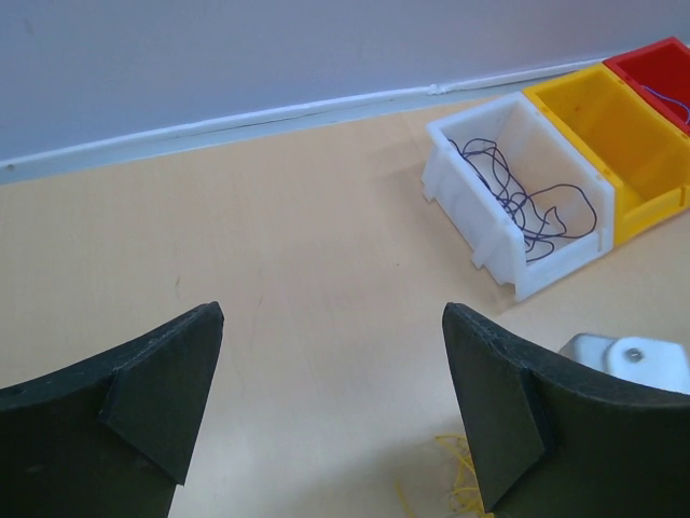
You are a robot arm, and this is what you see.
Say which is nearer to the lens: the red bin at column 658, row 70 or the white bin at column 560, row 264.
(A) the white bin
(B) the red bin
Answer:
(A) the white bin
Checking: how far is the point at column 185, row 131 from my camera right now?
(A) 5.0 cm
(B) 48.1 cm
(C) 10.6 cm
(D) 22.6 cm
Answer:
(B) 48.1 cm
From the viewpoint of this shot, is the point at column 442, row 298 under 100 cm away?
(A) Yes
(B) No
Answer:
(A) Yes
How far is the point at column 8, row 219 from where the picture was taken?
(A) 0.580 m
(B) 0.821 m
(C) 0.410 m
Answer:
(C) 0.410 m
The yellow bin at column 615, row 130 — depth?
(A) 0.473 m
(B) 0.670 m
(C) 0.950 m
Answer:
(A) 0.473 m
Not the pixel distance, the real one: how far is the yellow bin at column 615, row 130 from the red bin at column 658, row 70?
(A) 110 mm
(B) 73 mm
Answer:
(A) 110 mm
